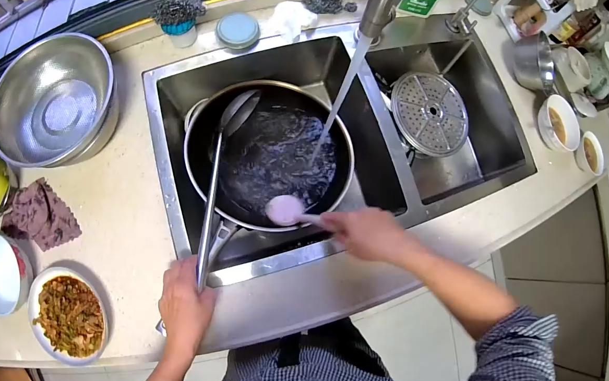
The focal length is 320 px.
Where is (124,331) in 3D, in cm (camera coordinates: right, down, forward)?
(-29.1, 24.0, 43.6)

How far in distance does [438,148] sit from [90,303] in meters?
0.744

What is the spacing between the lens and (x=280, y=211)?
1.825ft

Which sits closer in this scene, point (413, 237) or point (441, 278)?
point (441, 278)

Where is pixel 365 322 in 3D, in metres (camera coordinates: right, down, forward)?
(0.275, 0.559, 1.281)

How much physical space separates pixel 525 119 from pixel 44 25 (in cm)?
113.6

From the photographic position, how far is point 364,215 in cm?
40.2

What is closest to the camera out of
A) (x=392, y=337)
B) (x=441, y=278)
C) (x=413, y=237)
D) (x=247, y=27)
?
(x=441, y=278)

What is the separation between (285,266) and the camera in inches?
19.71

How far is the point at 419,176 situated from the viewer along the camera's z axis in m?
0.771

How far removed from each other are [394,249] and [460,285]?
92 mm

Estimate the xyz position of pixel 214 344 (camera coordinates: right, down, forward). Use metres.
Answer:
(-0.135, 0.244, 0.452)

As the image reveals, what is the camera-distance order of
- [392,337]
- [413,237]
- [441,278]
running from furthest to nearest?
1. [392,337]
2. [413,237]
3. [441,278]

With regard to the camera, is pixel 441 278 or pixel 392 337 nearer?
pixel 441 278

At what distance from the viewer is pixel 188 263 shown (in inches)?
16.79

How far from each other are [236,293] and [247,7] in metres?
0.516

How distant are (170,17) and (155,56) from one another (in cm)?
10.7

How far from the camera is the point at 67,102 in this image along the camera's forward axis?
440 mm

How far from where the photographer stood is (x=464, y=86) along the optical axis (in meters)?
0.729

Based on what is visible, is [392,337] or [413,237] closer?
[413,237]

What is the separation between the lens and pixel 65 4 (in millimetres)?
514

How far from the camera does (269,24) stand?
55.3 centimetres

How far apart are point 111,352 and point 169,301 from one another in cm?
19.0
